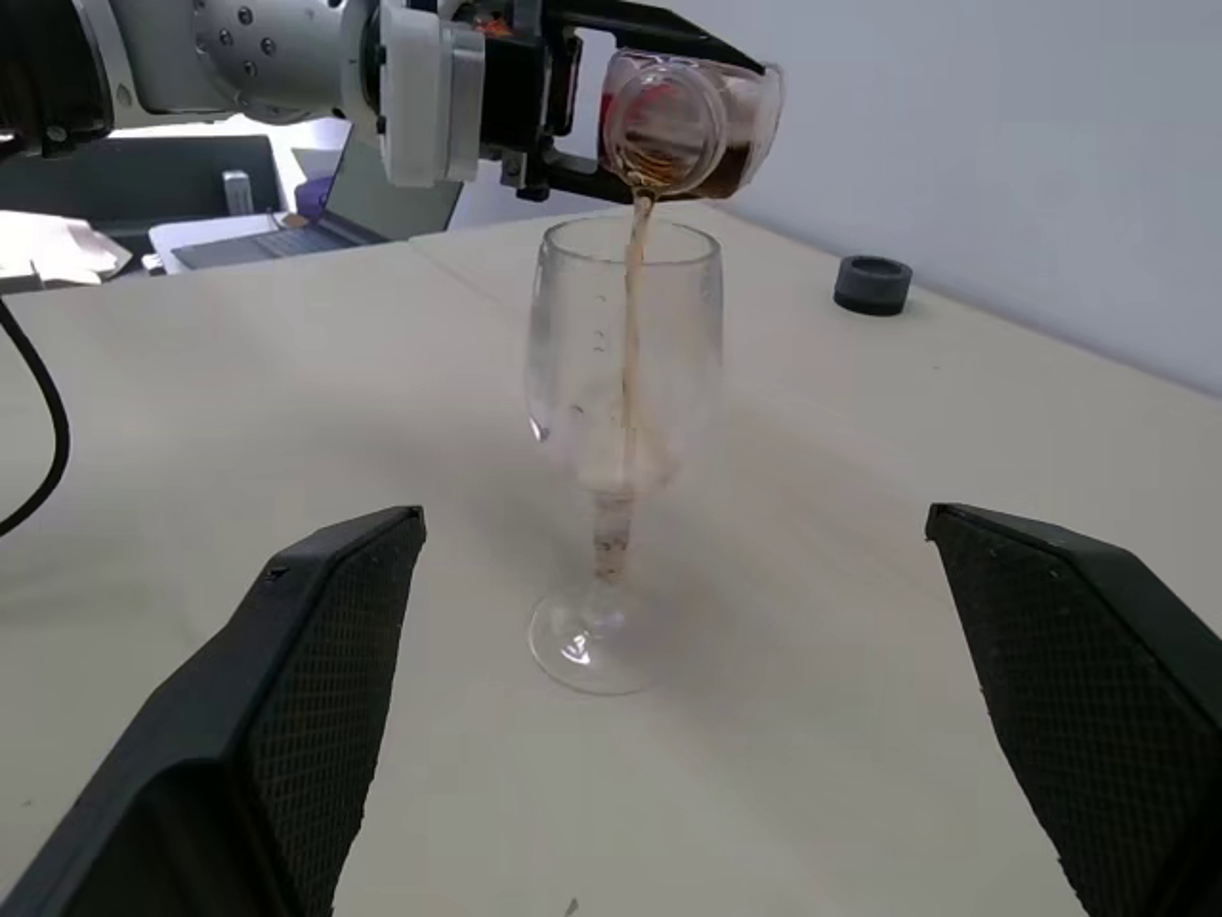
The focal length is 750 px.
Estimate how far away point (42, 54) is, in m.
0.26
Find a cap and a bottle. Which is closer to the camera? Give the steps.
Cap: at (871, 285), depth ≈ 65.5 cm
Bottle: at (690, 125), depth ≈ 24.8 cm
Compare the depths: 24.8 < 65.5
Closer: bottle
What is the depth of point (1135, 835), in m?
0.07
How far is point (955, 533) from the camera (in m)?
0.10
